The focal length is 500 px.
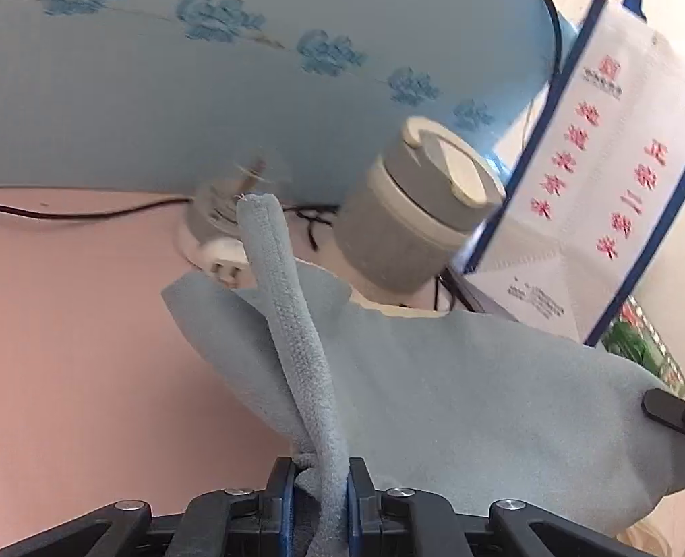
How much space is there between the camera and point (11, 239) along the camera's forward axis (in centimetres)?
26.3

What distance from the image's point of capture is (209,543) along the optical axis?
0.074 metres

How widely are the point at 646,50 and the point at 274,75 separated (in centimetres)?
29.7

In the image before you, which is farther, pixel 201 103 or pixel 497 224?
pixel 497 224

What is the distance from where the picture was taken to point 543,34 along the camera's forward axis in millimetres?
393

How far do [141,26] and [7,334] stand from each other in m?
0.188

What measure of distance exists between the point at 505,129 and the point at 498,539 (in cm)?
47.4

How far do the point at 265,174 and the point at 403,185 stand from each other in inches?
3.43

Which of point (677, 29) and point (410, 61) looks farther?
point (677, 29)

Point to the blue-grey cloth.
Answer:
[467,398]

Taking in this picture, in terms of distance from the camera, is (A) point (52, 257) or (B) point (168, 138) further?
(B) point (168, 138)

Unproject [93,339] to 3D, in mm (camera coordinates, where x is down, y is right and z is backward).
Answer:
(31, -138, -254)

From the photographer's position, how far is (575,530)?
79 millimetres

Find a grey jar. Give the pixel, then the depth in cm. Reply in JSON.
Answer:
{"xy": [413, 210], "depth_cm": 29.6}

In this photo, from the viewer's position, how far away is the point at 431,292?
1.558 ft

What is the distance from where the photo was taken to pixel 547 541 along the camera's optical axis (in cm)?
7.9

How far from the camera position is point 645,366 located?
583 mm

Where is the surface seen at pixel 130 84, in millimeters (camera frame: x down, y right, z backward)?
(-124, -128, -276)

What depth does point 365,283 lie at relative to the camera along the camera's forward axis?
1.091ft
